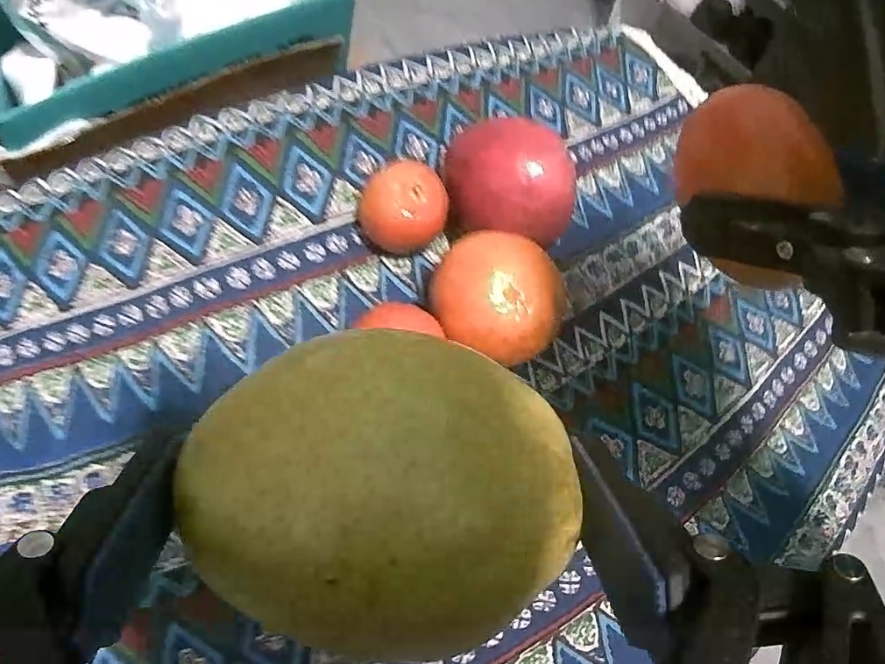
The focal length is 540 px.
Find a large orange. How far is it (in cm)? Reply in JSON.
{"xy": [498, 300], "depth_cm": 22.6}
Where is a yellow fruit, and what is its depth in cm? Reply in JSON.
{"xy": [381, 498], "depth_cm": 8.1}
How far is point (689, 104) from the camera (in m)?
0.359
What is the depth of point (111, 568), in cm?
7.1
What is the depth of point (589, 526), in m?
0.090
